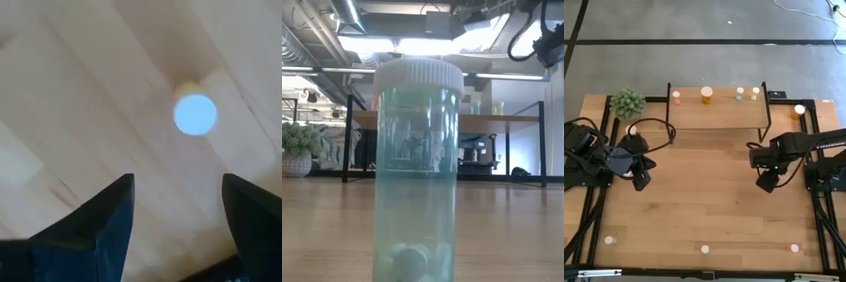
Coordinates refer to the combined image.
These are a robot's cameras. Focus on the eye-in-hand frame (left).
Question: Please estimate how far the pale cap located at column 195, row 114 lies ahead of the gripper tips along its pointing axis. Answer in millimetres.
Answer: 56 mm ahead.

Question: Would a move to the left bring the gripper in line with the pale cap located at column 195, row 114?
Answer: Nope

